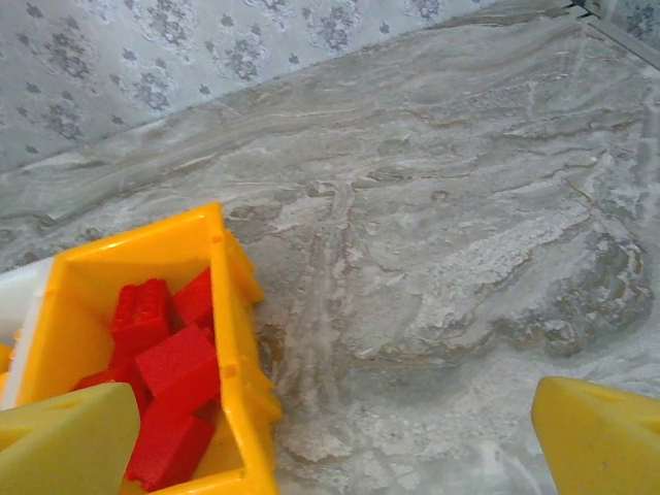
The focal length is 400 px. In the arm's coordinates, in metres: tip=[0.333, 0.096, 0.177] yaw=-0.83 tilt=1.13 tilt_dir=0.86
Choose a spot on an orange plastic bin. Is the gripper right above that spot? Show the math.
Orange plastic bin: pixel (170, 250)
Going straight down, the gripper lands at: (410, 494)
Offset right in the image ≈ -0.139 m
Offset up in the image ≈ 0.144 m
Image right, in the arm's axes = (cos(yaw), sin(yaw)) = (cos(-0.83), sin(-0.83)) = (0.675, -0.738)
Image up, in the arm's axes = (-sin(yaw), cos(yaw)) = (0.738, 0.675)
Move = offset right × image right + offset up × image up = -0.139 × (0.675, -0.738) + 0.144 × (0.738, 0.675) = (0.012, 0.200) m
Target = tip + move = (0.333, 0.096) + (0.012, 0.200) = (0.345, 0.296) m
Distance to move = √(0.012² + 0.200²) = 0.200 m
Lined up (within 0.02 m)? 0.200 ≥ 0.02, so no
